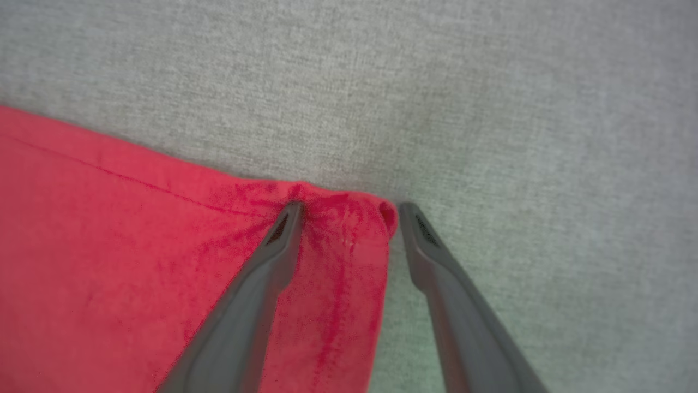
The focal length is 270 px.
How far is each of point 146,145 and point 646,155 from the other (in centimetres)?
19.3

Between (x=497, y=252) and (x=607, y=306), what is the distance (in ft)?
0.189

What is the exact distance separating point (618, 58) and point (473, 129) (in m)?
0.066

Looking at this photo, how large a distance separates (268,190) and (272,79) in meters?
0.040

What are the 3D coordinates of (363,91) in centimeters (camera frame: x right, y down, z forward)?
(0.6, -3.6, 9.6)

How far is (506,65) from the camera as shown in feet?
0.319

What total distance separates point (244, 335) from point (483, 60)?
0.116 m

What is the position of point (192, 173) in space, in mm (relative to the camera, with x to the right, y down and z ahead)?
(-55, -7, 94)

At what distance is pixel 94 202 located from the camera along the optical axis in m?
0.095

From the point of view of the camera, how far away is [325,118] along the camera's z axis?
96 mm

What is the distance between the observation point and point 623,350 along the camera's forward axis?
0.111m

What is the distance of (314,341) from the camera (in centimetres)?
10.4

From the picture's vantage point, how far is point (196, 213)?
9.6cm

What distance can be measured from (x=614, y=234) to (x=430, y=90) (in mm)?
95

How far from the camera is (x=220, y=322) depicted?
0.203ft

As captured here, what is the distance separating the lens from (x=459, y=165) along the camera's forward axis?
9.9 cm

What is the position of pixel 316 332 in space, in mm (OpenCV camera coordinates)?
(-12, 54, 103)

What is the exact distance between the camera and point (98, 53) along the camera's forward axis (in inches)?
3.69
